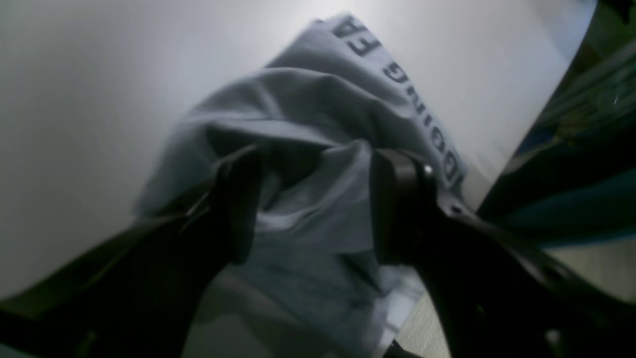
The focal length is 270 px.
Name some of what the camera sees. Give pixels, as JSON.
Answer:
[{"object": "pale table", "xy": [89, 99]}, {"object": "T-shirt", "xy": [308, 164]}]

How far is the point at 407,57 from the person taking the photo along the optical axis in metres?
0.296
